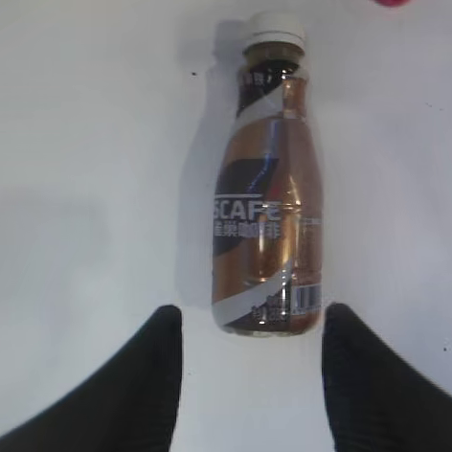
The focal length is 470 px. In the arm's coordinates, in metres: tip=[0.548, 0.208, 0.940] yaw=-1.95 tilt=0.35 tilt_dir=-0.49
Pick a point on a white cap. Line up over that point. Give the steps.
White cap: at (268, 26)
Spot straight below the gripper: (241, 276)
Offset right in the image ≈ 0.014 m
Offset up in the image ≈ 0.126 m
Image right, in the arm's axes = (cos(yaw), sin(yaw)) = (cos(-1.95), sin(-1.95)) = (-0.370, -0.929)
Image up, in the arm's axes = (-sin(yaw), cos(yaw)) = (0.929, -0.370)
Move = offset right · image right + offset up · image up = 0.014 · (-0.370, -0.929) + 0.126 · (0.929, -0.370) = (0.112, -0.060) m
Target = tip + move = (0.548, 0.208) + (0.112, -0.060) = (0.660, 0.148) m
Distance to move = √(0.112² + (-0.060)²) = 0.127 m
Already lined up (within 0.02 m)? 0.127 ≥ 0.02, so no
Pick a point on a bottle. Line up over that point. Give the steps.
Bottle: at (268, 195)
Spot straight below the gripper: (241, 276)
Offset right in the image ≈ 0.014 m
Offset up in the image ≈ 0.039 m
Image right, in the arm's axes = (cos(yaw), sin(yaw)) = (cos(-1.95), sin(-1.95)) = (-0.370, -0.929)
Image up, in the arm's axes = (-sin(yaw), cos(yaw)) = (0.929, -0.370)
Move = offset right · image right + offset up · image up = 0.014 · (-0.370, -0.929) + 0.039 · (0.929, -0.370) = (0.031, -0.027) m
Target = tip + move = (0.548, 0.208) + (0.031, -0.027) = (0.579, 0.181) m
Distance to move = √(0.031² + (-0.027)²) = 0.041 m
Already lined up (within 0.02 m)? 0.041 ≥ 0.02, so no
